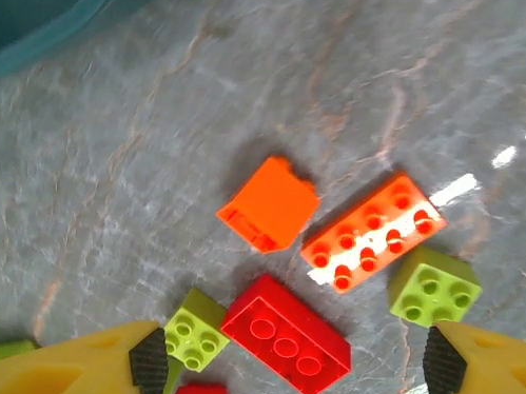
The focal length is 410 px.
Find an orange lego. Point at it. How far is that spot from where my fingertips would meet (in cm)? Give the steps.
Where the fingertips would meet: at (294, 338), depth ≈ 9.3 cm
Orange lego: at (388, 223), depth ≈ 19.0 cm
Ahead = object depth - fingertip depth = 19.0 - 9.3 = 9.7 cm
Right of the fingertips ≈ 4.4 cm
Down from the fingertips ≈ -1.7 cm
Total distance = sqrt(ahead^2 + right^2 + down^2) = sqrt(9.7^2 + 4.4^2 + (-1.7)^2) = 10.8 cm
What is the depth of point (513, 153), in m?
0.182
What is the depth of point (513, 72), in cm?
17.0
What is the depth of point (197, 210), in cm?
21.2
